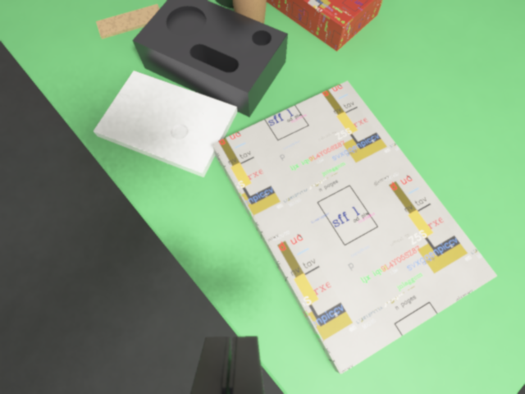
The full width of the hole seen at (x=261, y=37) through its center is 0.019 meters.
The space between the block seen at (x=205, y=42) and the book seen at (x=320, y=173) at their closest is 0.021 meters.
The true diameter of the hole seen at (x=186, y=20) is 0.038 meters.
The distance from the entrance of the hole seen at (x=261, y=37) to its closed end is 0.015 meters.
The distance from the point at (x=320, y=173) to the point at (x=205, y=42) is 0.163 meters.
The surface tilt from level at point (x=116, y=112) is 0°.
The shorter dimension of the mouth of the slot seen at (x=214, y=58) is 0.018 meters.
